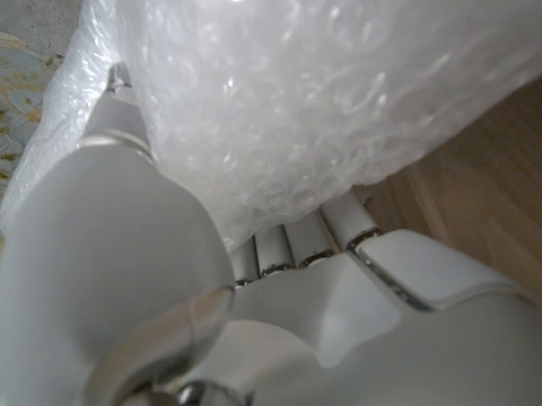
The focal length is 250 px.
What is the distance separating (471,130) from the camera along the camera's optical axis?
6.81 inches

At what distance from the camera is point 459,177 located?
0.562 feet

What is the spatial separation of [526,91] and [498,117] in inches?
0.57

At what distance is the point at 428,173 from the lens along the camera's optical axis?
0.631 feet

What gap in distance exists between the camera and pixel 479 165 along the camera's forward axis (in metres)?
0.163

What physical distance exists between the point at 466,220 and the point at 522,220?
0.025 meters

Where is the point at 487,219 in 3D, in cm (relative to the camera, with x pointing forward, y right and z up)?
(15.2, 11.7, -0.9)

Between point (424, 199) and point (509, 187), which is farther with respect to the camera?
point (424, 199)

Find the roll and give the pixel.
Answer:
[363,102]

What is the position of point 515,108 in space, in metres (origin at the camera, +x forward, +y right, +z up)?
(0.155, 0.132, 0.047)

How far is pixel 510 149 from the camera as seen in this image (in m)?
0.151

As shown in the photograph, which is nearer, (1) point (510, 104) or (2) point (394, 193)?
(1) point (510, 104)

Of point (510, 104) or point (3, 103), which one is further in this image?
point (3, 103)

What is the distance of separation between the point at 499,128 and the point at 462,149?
0.020m

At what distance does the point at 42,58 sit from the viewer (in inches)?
23.48

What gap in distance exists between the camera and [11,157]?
1.310 feet

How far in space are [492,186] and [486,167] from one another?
1.2cm

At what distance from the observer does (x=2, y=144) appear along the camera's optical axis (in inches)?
15.94
